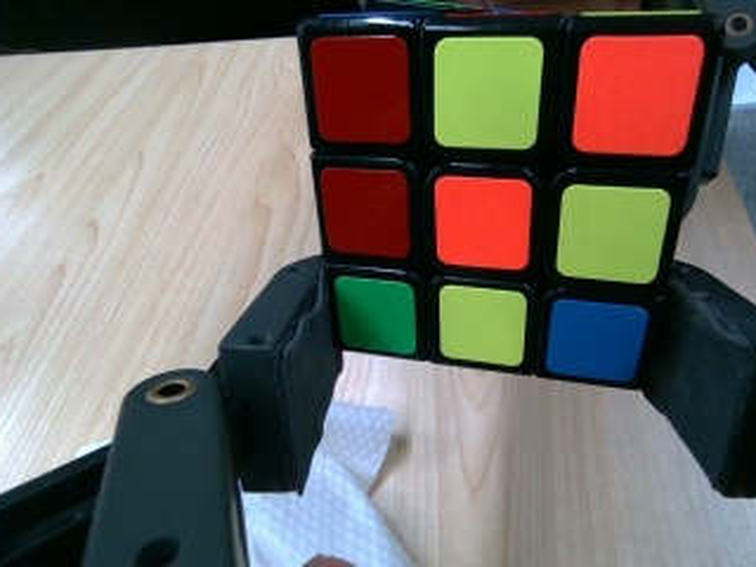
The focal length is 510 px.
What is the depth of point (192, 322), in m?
0.240
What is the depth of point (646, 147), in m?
0.069
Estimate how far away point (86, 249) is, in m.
0.280
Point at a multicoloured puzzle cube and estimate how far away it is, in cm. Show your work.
Pixel: (509, 126)
Opposite edges: (316, 202), (685, 199)
Size in pixels = √((685 - 316)² + (202 - 199)²) = 369 px
Physical size ≈ 5.6 cm
Depth = focal length · physical size / size in pixels = 510 · 5.6 / 369 = 7.7 cm
